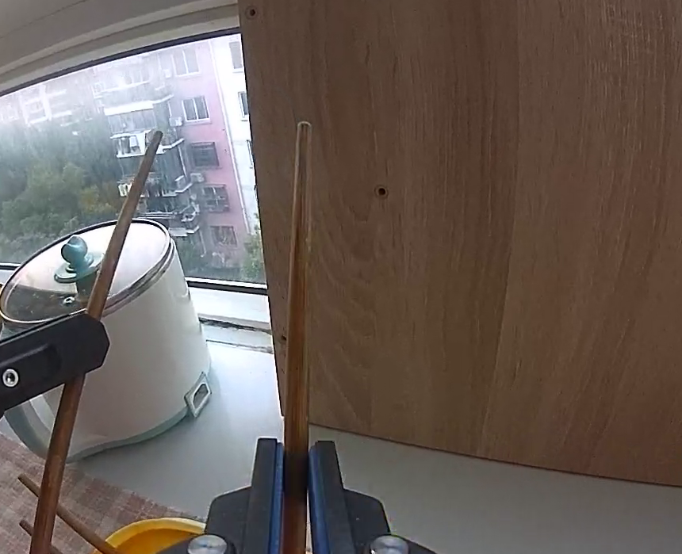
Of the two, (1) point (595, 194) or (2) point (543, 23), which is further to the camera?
(1) point (595, 194)

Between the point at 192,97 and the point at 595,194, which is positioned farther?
the point at 192,97

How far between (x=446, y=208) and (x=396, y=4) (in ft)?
0.423

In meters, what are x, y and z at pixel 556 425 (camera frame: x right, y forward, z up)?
(0.165, 0.331, -0.107)

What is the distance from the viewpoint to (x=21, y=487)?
34.9 centimetres

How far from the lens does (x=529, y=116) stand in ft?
0.846

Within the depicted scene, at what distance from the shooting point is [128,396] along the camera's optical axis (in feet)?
1.206

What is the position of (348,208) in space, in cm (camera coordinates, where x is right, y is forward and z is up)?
(0.5, 32.0, 4.5)

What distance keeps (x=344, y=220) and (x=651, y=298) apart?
21.3cm

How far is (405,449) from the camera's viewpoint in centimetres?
38.3

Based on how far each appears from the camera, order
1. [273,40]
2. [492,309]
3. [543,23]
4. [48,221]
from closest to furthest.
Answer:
[543,23], [273,40], [492,309], [48,221]

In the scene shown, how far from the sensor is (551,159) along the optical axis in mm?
264

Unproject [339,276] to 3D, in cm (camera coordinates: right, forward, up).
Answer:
(-0.1, 34.4, 0.1)

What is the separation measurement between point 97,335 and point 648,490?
1.340 feet

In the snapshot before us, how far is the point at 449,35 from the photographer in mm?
253

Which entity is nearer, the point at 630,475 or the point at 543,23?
the point at 543,23

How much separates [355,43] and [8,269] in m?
0.711

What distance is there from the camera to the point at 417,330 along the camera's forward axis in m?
0.340

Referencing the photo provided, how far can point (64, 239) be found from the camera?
436 millimetres

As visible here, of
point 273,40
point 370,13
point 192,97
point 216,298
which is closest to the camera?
point 370,13

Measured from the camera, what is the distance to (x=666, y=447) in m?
0.303

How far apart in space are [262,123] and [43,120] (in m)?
0.380

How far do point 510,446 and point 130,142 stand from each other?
486 mm
